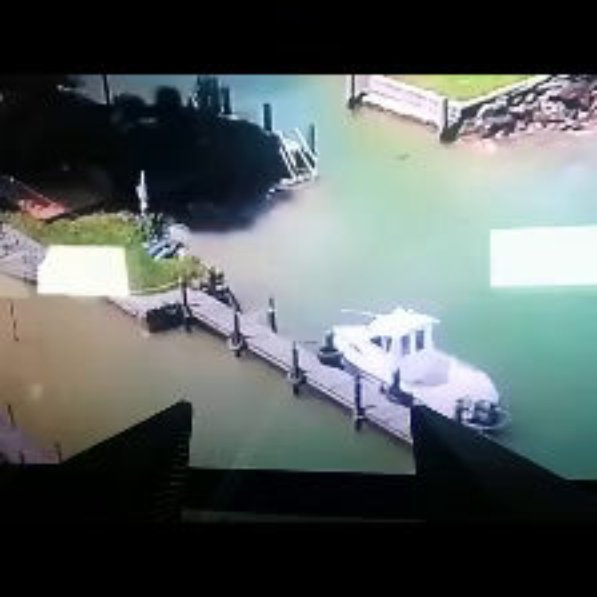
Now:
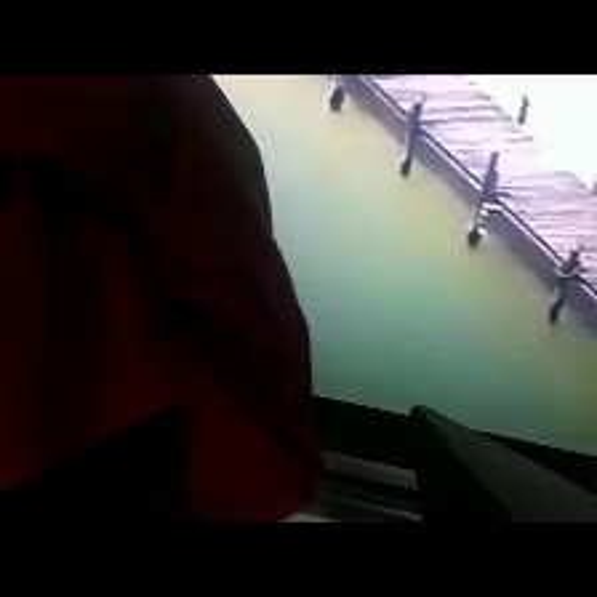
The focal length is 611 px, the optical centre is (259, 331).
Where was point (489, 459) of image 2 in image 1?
on the gripper
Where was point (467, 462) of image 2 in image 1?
on the gripper
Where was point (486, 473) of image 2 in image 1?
on the gripper
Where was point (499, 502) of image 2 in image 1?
on the gripper
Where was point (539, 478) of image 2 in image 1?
on the gripper
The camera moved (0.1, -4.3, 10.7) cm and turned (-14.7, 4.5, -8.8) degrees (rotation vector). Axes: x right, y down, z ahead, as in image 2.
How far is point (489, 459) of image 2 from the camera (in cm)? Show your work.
Match in image 1: it moves with the camera, so can't triangulate
Depth ≈ 12.9 cm
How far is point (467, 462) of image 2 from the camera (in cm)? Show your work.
Match in image 1: it moves with the camera, so can't triangulate
Depth ≈ 13.3 cm
